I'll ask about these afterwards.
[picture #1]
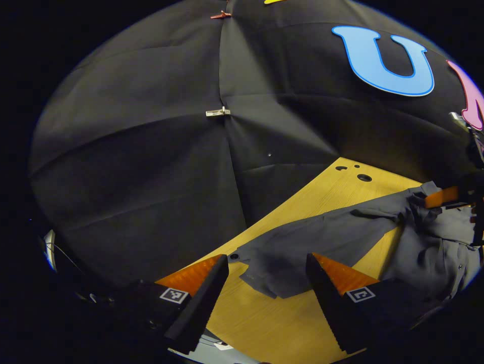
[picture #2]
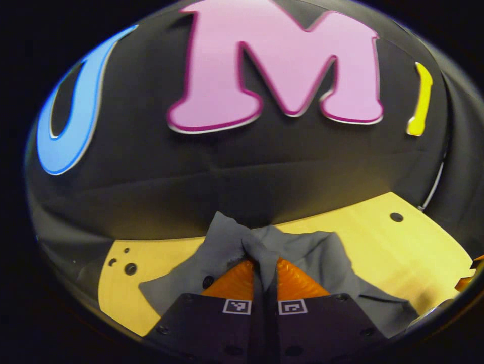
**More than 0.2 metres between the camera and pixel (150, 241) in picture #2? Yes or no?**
Yes.

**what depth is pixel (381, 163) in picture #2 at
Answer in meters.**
Approximately 0.305 metres.

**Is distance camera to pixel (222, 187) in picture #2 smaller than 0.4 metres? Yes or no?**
Yes.

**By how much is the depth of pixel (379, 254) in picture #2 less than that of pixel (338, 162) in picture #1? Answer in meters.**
0.330 metres.

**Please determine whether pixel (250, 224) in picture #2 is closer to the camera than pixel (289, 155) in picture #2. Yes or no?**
No.

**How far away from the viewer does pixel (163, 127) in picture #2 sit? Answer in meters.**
Approximately 0.193 metres.

